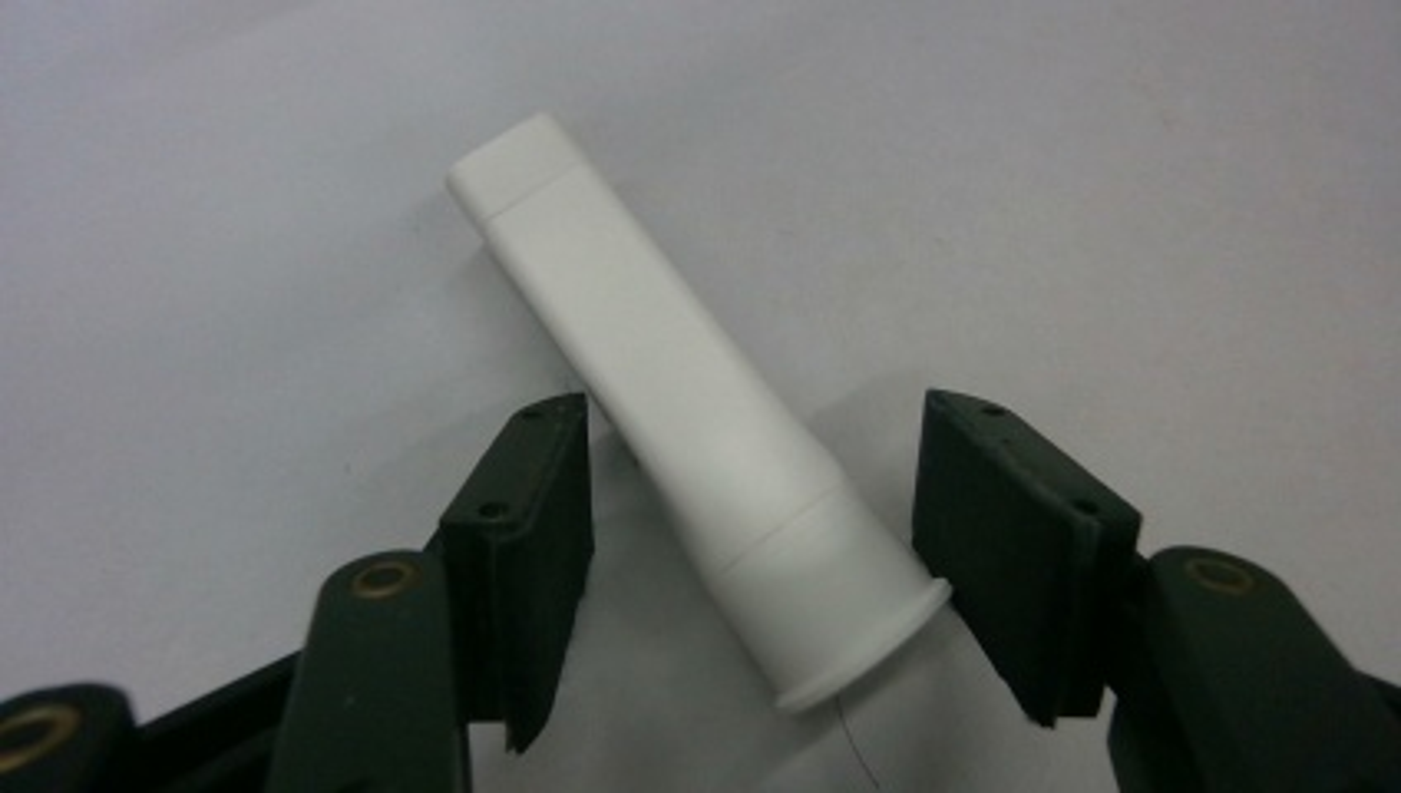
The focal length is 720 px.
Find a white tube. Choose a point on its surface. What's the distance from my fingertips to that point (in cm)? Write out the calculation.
Where the fingertips would meet: at (765, 437), depth ≈ 11.2 cm
White tube: at (824, 589), depth ≈ 8.1 cm
Forward = object depth − fingertip depth = 8.1 − 11.2 = -3.1 cm
Right of the fingertips ≈ 0.4 cm
Down from the fingertips ≈ 1.5 cm
Distance = √(forward² + right² + down²) = √((-3.1)² + 0.4² + 1.5²) = 3.5 cm
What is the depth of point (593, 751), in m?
0.10
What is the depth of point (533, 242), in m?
0.10
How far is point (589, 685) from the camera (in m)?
0.10
